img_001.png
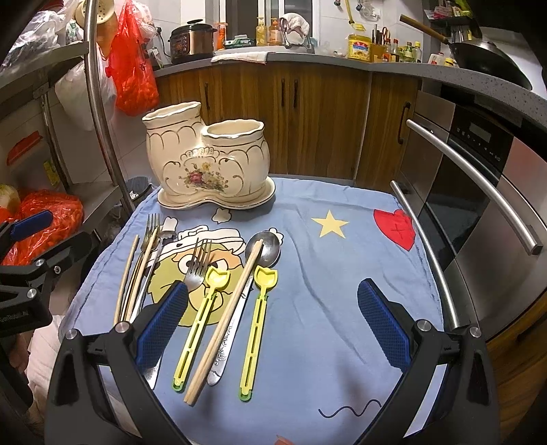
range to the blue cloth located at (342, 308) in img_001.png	18.8 cm
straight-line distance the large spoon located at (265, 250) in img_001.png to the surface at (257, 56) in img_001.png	96.8 cm
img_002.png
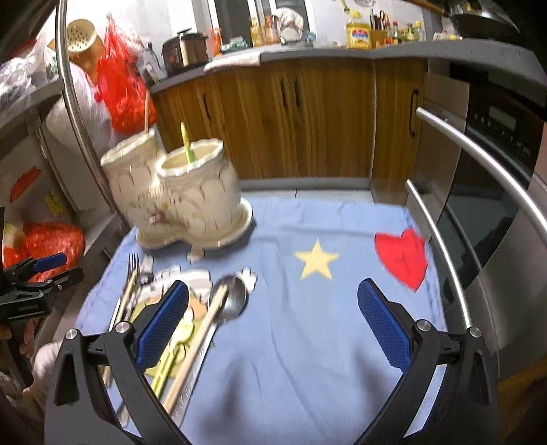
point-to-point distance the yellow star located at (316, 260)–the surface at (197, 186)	15.0 cm
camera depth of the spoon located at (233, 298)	20.2 cm
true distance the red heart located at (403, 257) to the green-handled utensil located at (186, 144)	29.6 cm
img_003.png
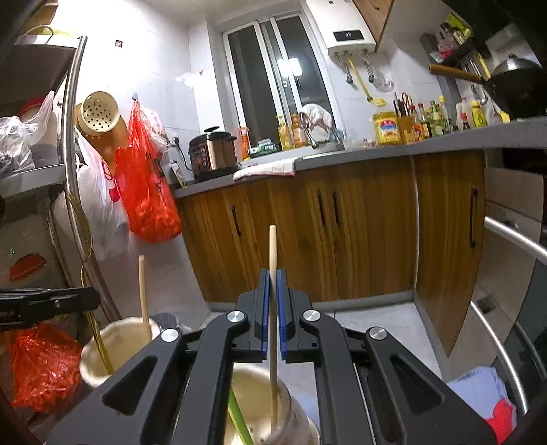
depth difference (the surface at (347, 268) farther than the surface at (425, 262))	21.9 cm
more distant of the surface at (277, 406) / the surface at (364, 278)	The surface at (364, 278)
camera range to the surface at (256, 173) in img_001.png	26.2 cm
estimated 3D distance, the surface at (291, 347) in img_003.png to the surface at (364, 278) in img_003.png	98.0 cm
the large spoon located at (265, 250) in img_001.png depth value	24.3 cm
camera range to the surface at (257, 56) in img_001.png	75.8 cm
